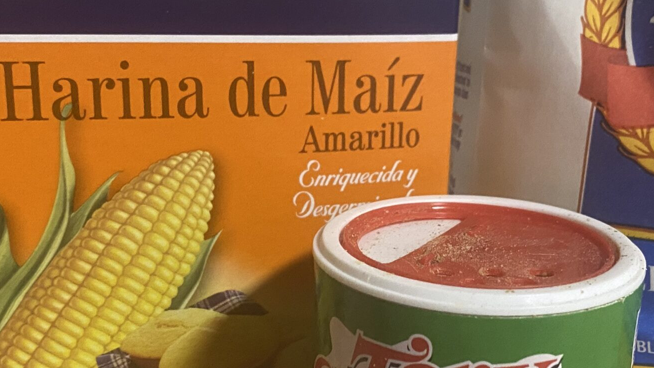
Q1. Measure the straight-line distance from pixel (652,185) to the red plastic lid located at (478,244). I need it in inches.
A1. 2.3 in

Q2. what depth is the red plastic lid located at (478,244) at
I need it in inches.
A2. 12.1 in

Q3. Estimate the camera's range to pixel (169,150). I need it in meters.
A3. 0.322 m

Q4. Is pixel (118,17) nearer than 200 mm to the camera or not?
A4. nope

